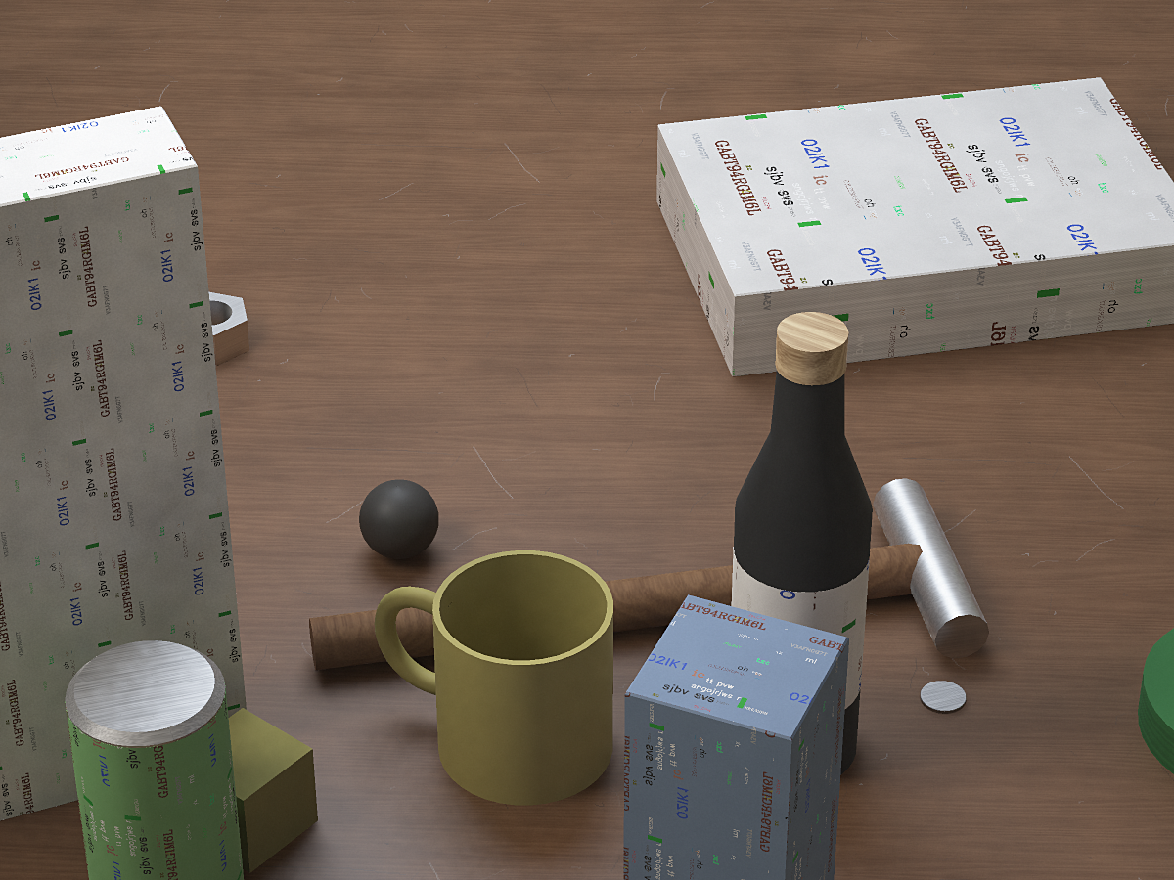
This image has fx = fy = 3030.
**Question:** What's the camera's distance to the point at (767,314), in m?
**Answer:** Approximately 1.63 m.

**Question:** Kindly provide the distance between the can at (154,765) and the mug at (516,704). (Unit: m)
**Answer:** Approximately 0.18 m.

**Question:** The can at (154,765) — depth, in m?
**Answer:** Approximately 1.24 m.

**Question:** I want to know how far the coin at (942,697) is from the ball at (398,519). (Unit: m)
**Answer:** Approximately 0.28 m.

